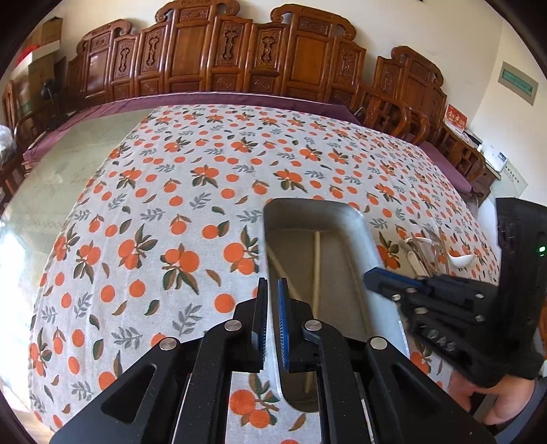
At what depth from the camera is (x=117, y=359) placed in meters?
0.138

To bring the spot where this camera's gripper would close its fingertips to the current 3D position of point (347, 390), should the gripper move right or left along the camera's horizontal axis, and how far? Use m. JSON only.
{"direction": "right", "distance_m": 0.022}

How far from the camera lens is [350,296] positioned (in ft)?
0.747

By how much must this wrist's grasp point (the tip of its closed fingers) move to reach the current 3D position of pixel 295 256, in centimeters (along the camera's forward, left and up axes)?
(12.0, -2.7, 0.6)

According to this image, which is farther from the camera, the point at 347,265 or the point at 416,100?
the point at 416,100

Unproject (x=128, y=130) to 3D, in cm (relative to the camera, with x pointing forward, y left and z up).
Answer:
(40.0, 37.3, 26.2)

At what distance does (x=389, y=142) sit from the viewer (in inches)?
23.35

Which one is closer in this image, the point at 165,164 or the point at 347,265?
the point at 347,265

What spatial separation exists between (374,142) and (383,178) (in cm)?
21.1

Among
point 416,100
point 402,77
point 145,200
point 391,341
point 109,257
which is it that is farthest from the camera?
point 416,100

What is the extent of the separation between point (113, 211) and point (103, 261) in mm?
88

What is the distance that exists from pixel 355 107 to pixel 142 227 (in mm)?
1306

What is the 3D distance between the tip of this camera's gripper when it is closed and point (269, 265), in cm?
10.6

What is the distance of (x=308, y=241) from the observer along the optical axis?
10.49 inches

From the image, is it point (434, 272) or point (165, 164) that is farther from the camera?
point (165, 164)

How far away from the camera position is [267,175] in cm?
34.3

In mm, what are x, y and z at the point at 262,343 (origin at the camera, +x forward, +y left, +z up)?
(75, 4, -44)

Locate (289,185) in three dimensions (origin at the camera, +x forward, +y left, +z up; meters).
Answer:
(0.336, -0.026, 0.076)

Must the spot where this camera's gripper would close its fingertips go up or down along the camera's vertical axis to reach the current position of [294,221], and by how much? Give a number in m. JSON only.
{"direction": "up", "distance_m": 0.048}

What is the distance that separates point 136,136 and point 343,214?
18.76 inches

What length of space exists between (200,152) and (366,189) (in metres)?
0.323

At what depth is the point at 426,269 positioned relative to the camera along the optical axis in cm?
27.4

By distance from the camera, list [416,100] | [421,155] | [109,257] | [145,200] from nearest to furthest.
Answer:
1. [109,257]
2. [145,200]
3. [421,155]
4. [416,100]

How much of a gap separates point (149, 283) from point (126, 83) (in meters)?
1.439

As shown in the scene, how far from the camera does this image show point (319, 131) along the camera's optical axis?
0.504 metres

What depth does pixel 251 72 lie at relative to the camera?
3.105 ft

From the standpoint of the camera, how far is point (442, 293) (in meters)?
0.130
